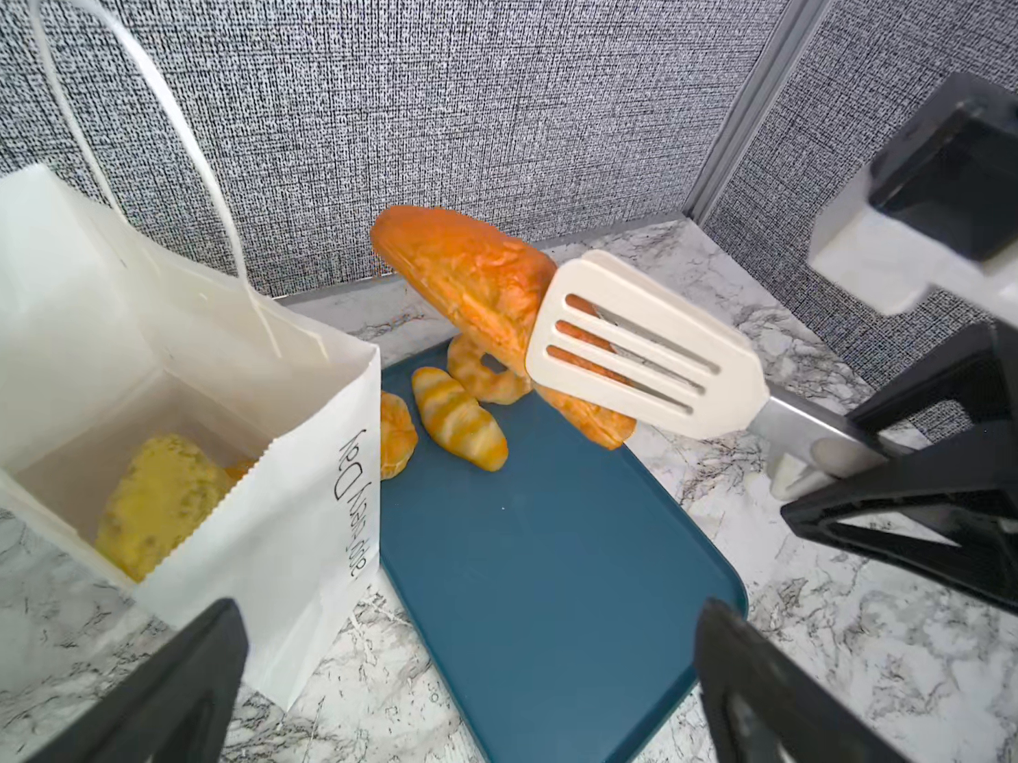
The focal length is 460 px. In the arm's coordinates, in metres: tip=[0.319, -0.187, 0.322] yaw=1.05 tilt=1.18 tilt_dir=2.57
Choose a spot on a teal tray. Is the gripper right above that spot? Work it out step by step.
Teal tray: at (552, 570)
Going straight down, the gripper lands at: (402, 738)
Offset right in the image ≈ 0.123 m
Offset up in the image ≈ 0.112 m
Image right, in the arm's axes = (cos(yaw), sin(yaw)) = (cos(1.05), sin(1.05)) = (0.498, 0.867)
Image up, in the arm's axes = (-sin(yaw), cos(yaw)) = (-0.867, 0.498)
Move = offset right * image right + offset up * image up = 0.123 * (0.498, 0.867) + 0.112 * (-0.867, 0.498) = (-0.036, 0.162) m
New position = tip + move = (0.319, -0.187) + (-0.036, 0.162) = (0.283, -0.025) m
Distance to move = sqrt((-0.036)^2 + 0.162^2) = 0.166 m
Lined up (within 0.02 m)? 0.166 >= 0.02, so no
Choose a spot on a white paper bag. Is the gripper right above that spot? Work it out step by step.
White paper bag: at (41, 339)
Going straight down, the gripper lands at: (402, 738)
Offset right in the image ≈ -0.228 m
Offset up in the image ≈ 0.160 m
Image right, in the arm's axes = (cos(yaw), sin(yaw)) = (cos(1.05), sin(1.05)) = (0.498, 0.867)
Image up, in the arm's axes = (-sin(yaw), cos(yaw)) = (-0.867, 0.498)
Move = offset right * image right + offset up * image up = -0.228 * (0.498, 0.867) + 0.160 * (-0.867, 0.498) = (-0.252, -0.118) m
New position = tip + move = (0.319, -0.187) + (-0.252, -0.118) = (0.067, -0.305) m
Distance to move = sqrt((-0.252)^2 + (-0.118)^2) = 0.278 m
Lined up (within 0.02 m)? 0.278 >= 0.02, so no
